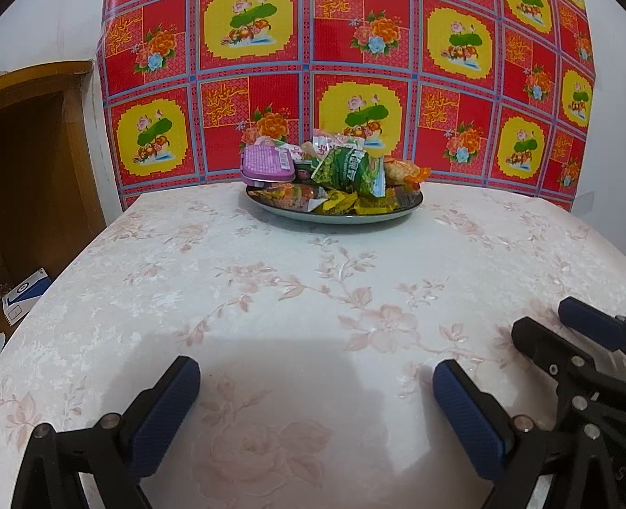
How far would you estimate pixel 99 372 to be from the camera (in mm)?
103

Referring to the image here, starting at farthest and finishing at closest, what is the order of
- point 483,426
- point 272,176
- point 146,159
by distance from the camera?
point 146,159 → point 272,176 → point 483,426

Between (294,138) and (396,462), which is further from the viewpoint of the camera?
(294,138)

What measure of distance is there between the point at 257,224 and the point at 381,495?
0.716 ft

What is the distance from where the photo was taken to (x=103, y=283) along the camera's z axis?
167 mm

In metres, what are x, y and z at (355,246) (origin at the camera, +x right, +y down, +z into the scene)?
(0.032, -0.006, 0.211)

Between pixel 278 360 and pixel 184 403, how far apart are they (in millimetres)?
47

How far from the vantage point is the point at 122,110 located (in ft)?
1.005

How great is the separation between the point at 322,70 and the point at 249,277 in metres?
0.297

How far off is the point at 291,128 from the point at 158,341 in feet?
1.043

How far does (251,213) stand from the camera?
266mm

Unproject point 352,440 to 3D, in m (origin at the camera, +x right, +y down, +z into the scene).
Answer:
(0.015, 0.067, 0.086)

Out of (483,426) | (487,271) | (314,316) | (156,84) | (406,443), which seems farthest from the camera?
(156,84)

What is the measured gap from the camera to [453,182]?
40.4 centimetres

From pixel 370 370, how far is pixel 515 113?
1.571 feet

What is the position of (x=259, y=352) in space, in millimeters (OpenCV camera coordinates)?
(-25, 45, 124)

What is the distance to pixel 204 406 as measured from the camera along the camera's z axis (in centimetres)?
9.6

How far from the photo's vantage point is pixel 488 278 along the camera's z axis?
0.570 feet

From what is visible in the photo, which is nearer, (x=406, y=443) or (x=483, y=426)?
(x=483, y=426)

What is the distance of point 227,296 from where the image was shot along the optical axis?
0.159 meters

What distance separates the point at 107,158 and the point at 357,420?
18.53 inches

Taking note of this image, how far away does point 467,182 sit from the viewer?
1.331 feet

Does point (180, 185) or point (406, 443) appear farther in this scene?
point (180, 185)
